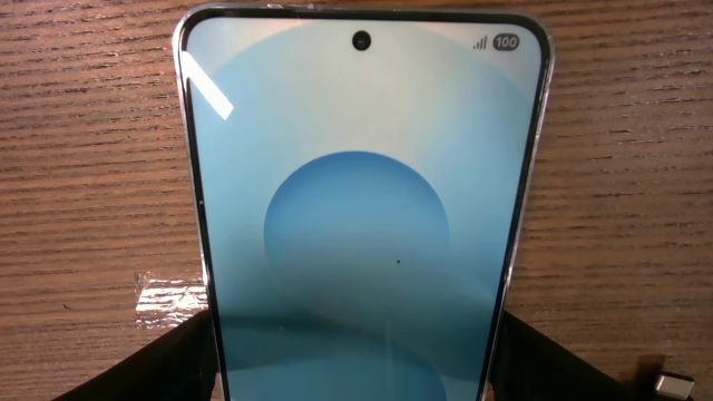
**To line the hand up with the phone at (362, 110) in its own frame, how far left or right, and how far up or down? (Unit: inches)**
0.1 in right, 2.2 in up.

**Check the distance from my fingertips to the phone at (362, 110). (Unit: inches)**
2.2 in.

